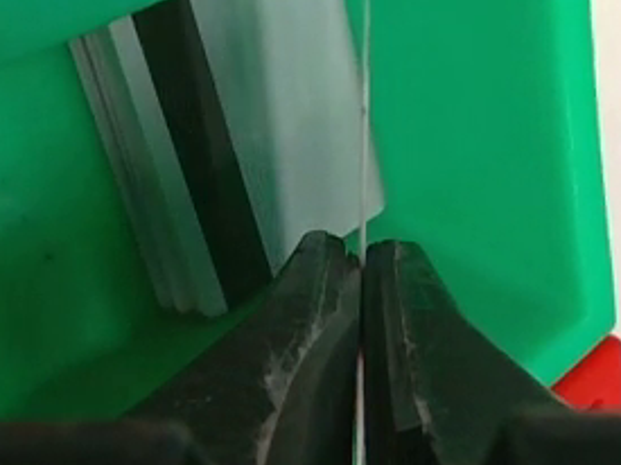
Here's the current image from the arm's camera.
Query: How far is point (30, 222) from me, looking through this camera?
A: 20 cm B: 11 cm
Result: A
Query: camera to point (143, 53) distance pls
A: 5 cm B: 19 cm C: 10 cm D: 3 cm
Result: B
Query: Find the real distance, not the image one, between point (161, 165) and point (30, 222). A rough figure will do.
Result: 3 cm
